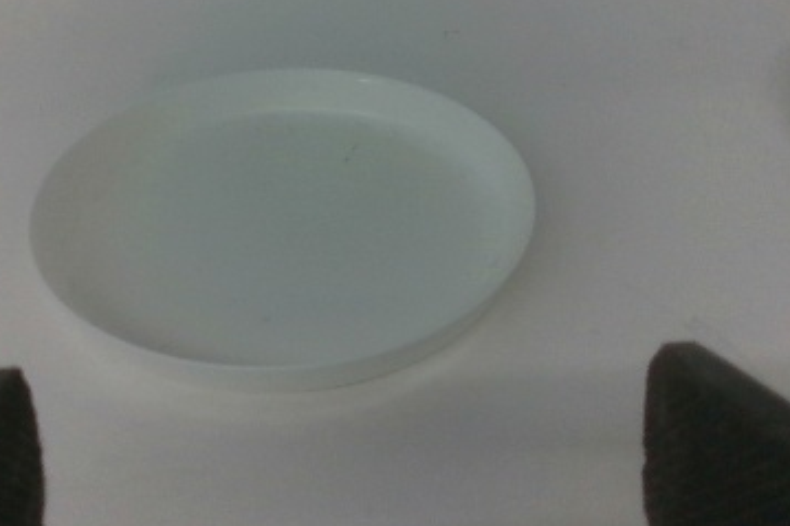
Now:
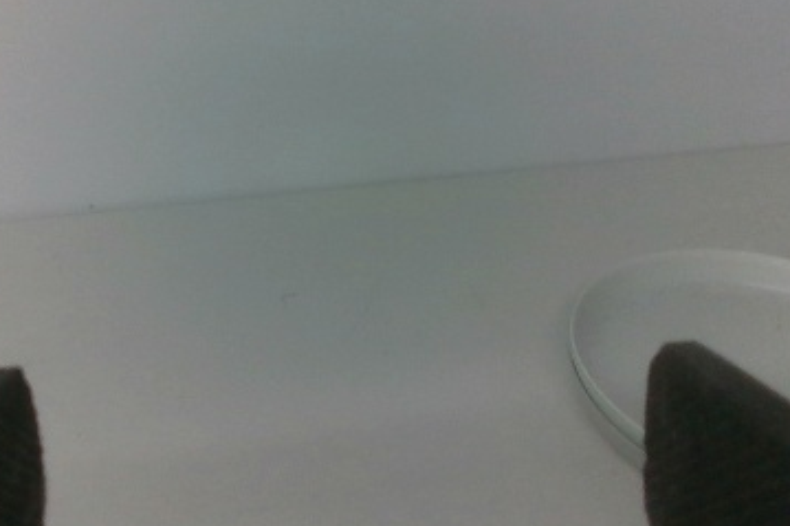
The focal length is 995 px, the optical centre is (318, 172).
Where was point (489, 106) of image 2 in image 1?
out of view
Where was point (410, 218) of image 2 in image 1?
out of view
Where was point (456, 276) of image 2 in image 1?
[649, 18]
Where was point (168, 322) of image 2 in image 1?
[315, 48]
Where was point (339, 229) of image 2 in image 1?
out of view
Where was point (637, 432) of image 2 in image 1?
out of view
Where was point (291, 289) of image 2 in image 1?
[454, 25]
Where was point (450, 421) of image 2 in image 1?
[645, 144]
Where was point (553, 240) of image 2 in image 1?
out of view
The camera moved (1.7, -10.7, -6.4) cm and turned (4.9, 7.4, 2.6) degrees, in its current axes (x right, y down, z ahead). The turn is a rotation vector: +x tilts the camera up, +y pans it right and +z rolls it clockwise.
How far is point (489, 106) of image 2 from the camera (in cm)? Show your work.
In image 1: out of view, so can't triangulate
Depth by eye ≈ 70.8 cm
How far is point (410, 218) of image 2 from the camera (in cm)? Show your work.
In image 1: out of view, so can't triangulate
Depth by eye ≈ 68.5 cm
